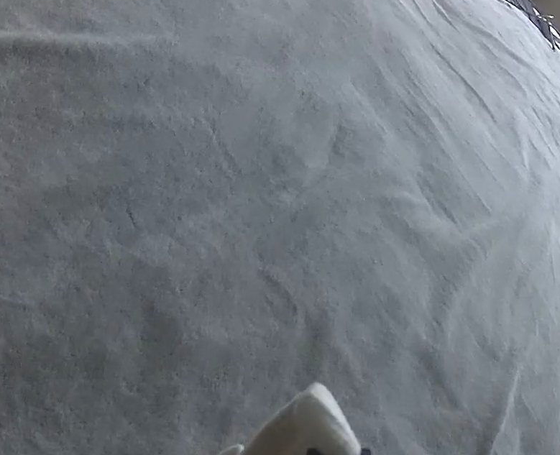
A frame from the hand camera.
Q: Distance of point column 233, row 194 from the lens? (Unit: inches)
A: 10.6in
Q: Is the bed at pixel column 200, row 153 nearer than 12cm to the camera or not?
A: no
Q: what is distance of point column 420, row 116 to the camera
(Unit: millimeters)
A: 435mm
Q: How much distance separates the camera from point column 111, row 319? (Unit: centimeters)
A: 19.9cm
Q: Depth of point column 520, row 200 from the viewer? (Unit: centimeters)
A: 47.6cm
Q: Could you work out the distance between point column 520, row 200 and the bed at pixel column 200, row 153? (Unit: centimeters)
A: 33.7cm
